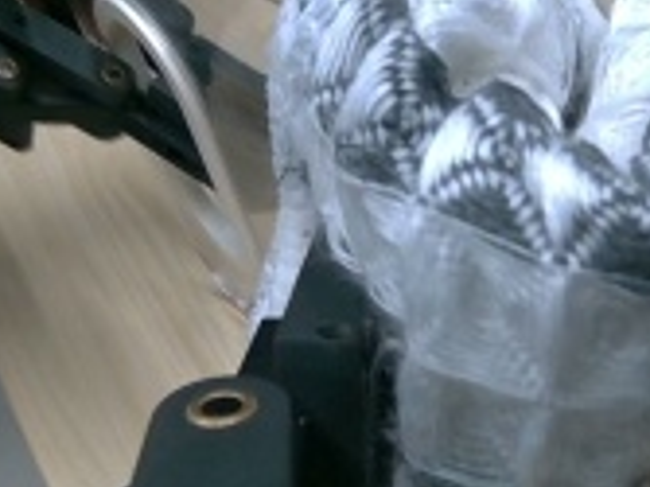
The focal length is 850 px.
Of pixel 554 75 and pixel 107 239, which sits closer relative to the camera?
pixel 554 75

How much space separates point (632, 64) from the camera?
72 millimetres

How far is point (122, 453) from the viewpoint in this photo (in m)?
0.25

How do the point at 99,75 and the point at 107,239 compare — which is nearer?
the point at 99,75

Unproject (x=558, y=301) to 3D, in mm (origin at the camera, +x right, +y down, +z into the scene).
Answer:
(18, 4, 63)

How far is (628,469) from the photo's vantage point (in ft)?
0.24

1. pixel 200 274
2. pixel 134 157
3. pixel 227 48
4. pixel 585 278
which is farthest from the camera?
pixel 134 157

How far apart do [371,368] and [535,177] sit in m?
0.02

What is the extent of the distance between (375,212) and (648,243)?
2.2 cm

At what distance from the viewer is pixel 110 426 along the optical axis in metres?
0.26

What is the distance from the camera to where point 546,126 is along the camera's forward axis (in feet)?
0.23

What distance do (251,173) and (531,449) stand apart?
13.5 cm

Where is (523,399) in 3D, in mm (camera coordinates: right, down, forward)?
(16, 13, 68)

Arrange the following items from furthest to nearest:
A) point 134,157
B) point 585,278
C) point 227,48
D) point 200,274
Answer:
1. point 134,157
2. point 200,274
3. point 227,48
4. point 585,278

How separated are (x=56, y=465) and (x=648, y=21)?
221 mm

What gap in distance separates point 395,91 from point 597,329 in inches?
1.00

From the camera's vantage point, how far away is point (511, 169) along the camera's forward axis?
0.07 m

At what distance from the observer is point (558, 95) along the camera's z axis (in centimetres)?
7.7

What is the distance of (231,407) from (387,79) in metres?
0.03

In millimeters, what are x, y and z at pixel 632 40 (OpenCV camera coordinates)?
(28, -19, 74)

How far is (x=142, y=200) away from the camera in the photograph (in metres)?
0.33

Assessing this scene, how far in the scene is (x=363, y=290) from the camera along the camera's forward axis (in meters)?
0.08

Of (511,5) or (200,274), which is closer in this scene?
(511,5)
